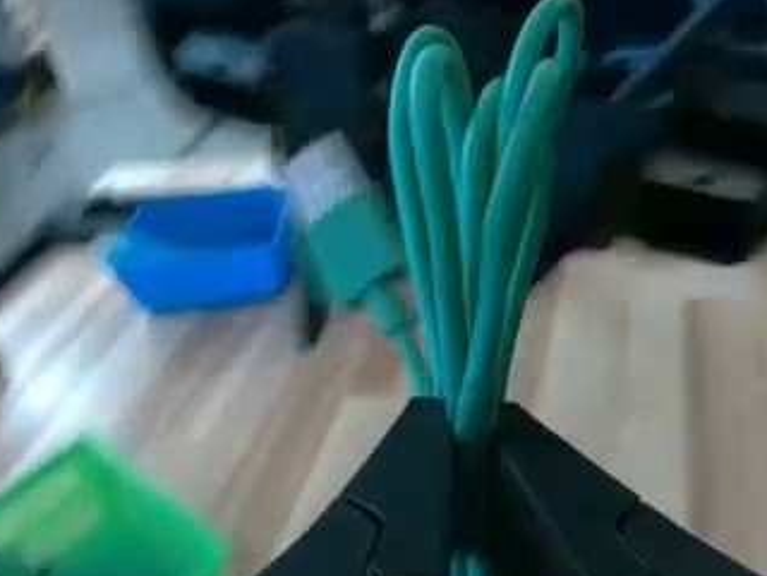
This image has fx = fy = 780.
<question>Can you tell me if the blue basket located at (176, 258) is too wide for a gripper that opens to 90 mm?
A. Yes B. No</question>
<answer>A</answer>
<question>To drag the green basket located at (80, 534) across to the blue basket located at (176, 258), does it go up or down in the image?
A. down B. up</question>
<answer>B</answer>
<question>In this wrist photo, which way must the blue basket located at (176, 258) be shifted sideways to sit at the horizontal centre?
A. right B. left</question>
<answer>A</answer>
